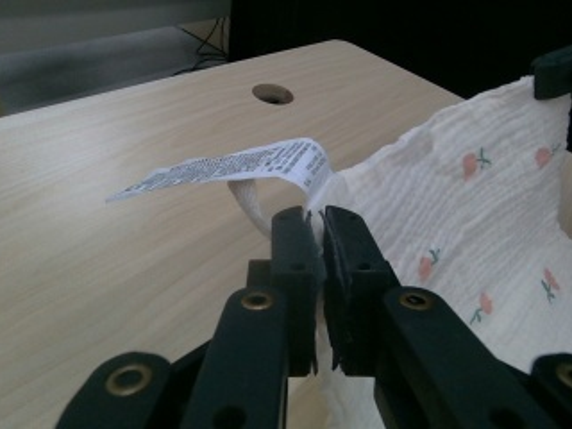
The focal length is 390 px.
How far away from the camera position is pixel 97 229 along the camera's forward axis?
0.864 ft

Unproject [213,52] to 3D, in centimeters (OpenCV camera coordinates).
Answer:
(-37.8, -84.3, 200.9)

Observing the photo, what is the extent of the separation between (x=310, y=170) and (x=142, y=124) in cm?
29.5

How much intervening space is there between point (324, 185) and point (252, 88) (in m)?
0.37

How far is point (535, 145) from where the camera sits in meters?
0.27

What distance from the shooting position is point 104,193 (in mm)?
288

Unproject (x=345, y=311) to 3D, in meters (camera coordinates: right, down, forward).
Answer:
(0.012, 0.019, 0.077)

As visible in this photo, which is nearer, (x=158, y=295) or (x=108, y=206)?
(x=158, y=295)

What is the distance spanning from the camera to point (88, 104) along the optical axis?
0.37 meters

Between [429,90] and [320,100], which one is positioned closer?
[320,100]

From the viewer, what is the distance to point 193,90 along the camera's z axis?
0.42 metres

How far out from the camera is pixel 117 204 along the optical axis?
0.927 feet

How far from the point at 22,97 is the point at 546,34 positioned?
165.8 centimetres

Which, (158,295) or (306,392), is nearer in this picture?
(306,392)

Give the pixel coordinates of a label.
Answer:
(224, 165)

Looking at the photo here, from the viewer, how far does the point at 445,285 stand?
23.7cm

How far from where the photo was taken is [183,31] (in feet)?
6.94

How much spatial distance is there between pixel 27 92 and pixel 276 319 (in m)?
1.77
